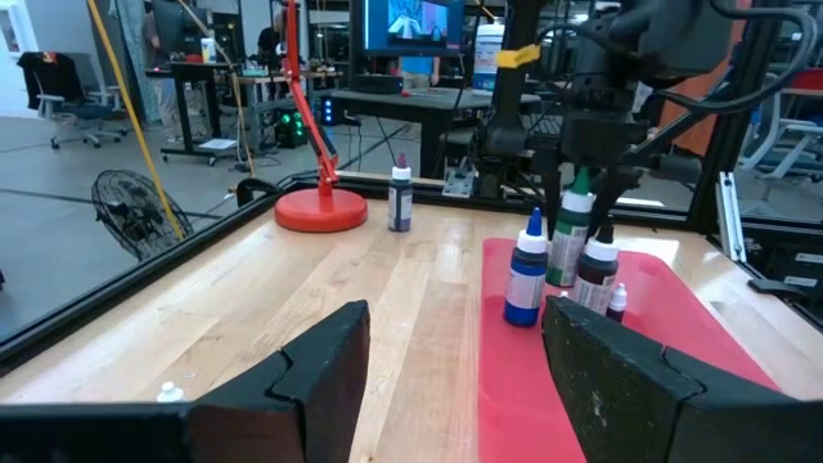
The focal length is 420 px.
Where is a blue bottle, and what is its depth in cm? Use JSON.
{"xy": [530, 256], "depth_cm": 40.9}
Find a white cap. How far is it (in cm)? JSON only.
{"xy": [619, 302], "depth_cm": 42.1}
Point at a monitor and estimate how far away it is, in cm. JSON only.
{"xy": [413, 27], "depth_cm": 123.5}
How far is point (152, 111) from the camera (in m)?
3.69
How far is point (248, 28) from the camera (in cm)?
386.0
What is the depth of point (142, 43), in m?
3.26
